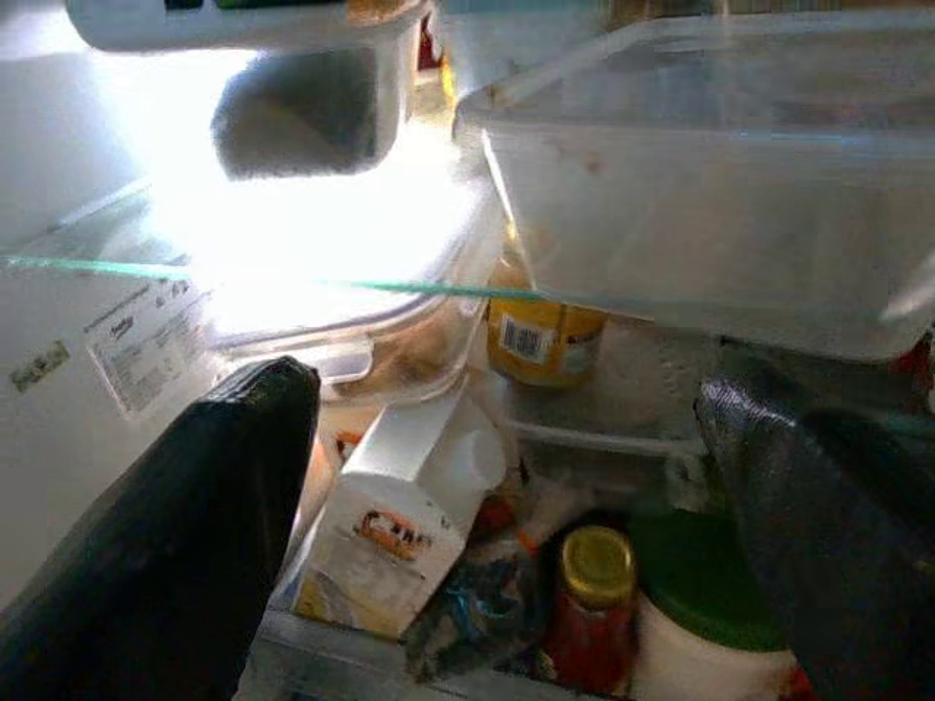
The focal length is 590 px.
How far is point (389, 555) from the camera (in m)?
0.281
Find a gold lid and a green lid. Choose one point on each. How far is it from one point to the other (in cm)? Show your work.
Gold lid: at (599, 568), depth ≈ 27.2 cm
Green lid: at (696, 577), depth ≈ 27.5 cm
Difference in the image plane ≈ 4.7 cm
Depth difference = 27.5 − 27.2 = 0.3 cm
Straight-line distance = √(difference in the image plane² + depth difference²) = √(4.7² + 0.3²) = 4.7 cm
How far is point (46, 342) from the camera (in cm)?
22.8
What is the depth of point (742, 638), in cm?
26.4
